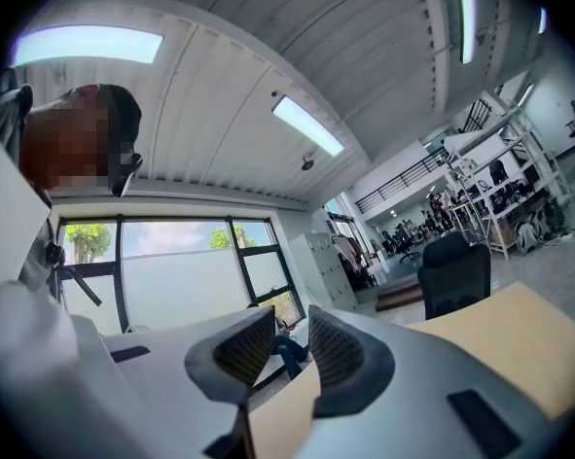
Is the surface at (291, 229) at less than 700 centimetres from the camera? yes
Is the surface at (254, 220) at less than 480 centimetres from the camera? yes
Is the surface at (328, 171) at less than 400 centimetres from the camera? yes
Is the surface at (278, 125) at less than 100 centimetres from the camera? no
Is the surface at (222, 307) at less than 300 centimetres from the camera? yes
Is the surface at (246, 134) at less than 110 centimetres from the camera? no
